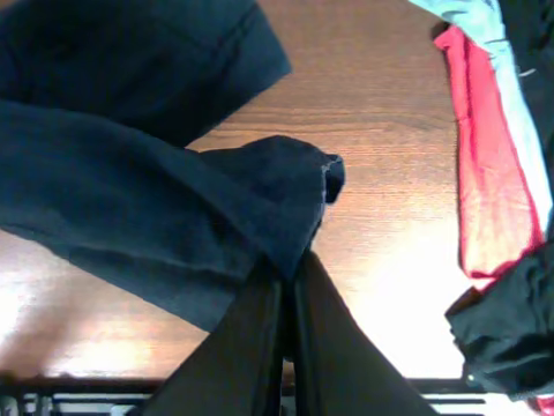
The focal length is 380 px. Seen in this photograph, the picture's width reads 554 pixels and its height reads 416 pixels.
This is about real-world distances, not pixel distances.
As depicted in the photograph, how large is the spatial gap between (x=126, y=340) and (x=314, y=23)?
464 millimetres

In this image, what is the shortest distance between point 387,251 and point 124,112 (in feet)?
1.178

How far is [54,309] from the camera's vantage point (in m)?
0.503

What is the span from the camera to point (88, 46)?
0.449 m

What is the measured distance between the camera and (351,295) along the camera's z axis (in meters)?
0.467

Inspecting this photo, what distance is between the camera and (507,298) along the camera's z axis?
435mm

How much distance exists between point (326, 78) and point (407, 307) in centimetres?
29.8

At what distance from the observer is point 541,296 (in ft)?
1.389

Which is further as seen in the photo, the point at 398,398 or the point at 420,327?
the point at 420,327

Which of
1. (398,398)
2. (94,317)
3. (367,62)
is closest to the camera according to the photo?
(398,398)

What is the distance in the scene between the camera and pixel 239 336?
60mm

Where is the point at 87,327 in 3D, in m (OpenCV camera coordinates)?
(-0.251, 0.159, 0.502)

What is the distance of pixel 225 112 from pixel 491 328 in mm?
411

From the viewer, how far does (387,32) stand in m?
0.427

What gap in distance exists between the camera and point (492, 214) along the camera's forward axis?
434mm

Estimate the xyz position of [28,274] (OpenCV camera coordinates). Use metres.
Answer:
(-0.328, 0.088, 0.500)

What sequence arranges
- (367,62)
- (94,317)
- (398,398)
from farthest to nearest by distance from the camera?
(94,317), (367,62), (398,398)

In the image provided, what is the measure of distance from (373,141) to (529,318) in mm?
277

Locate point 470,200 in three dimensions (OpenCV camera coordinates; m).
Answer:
(0.230, -0.009, 0.437)

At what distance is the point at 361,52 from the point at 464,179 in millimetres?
192

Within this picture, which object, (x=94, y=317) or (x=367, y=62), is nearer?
(x=367, y=62)

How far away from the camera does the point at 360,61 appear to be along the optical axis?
0.433m
